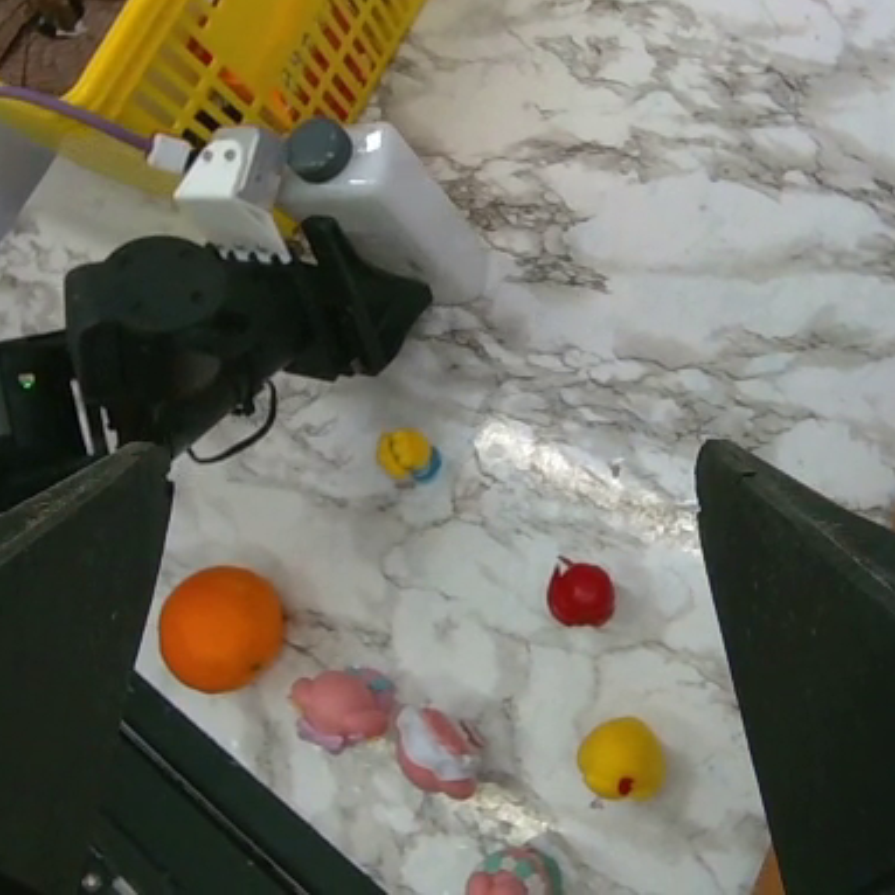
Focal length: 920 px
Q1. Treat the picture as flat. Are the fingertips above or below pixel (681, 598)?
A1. above

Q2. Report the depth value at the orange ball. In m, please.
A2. about 0.543 m

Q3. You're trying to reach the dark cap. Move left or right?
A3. left

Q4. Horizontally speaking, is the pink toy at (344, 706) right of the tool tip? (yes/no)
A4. no

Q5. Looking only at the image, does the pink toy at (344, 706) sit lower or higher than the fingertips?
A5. lower

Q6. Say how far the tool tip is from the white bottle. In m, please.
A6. about 0.376 m

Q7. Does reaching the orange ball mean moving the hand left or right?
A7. left

